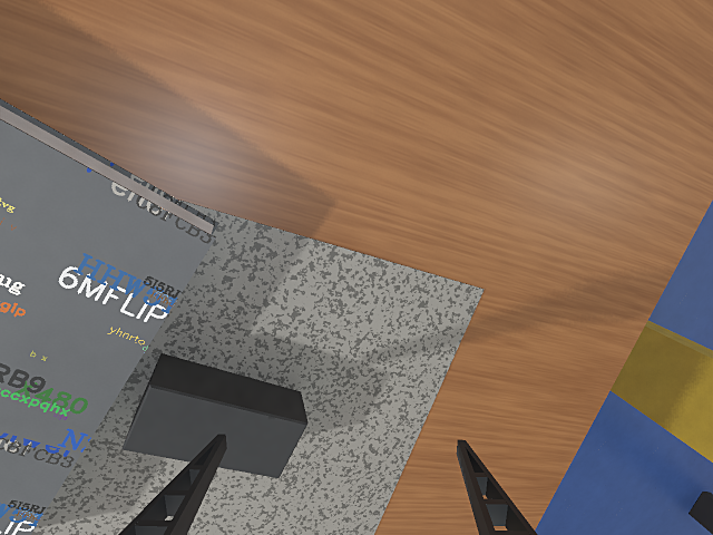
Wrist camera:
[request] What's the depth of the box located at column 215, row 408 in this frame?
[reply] The camera is 6.9 in from the box located at column 215, row 408.
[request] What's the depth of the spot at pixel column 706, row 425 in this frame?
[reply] The camera is 41.2 in from the spot at pixel column 706, row 425.
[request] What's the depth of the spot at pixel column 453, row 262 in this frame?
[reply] The camera is 8.5 in from the spot at pixel column 453, row 262.
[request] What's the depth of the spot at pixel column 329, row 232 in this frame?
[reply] The camera is 7.6 in from the spot at pixel column 329, row 232.
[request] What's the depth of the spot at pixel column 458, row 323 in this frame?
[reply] The camera is 9.0 in from the spot at pixel column 458, row 323.
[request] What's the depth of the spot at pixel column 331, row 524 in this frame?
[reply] The camera is 9.9 in from the spot at pixel column 331, row 524.
